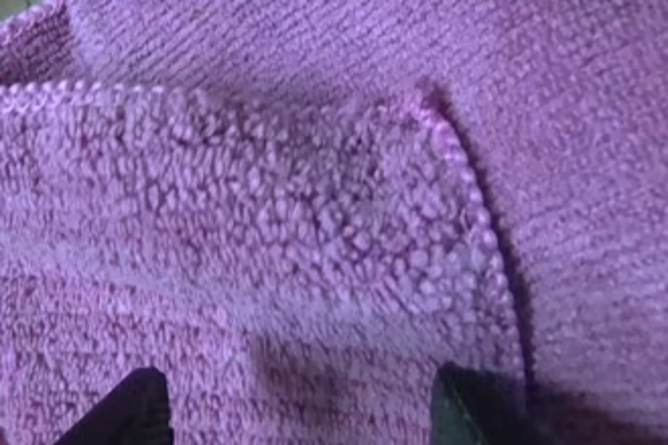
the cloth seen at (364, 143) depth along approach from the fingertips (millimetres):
15
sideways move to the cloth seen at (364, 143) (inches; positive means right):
+0.4
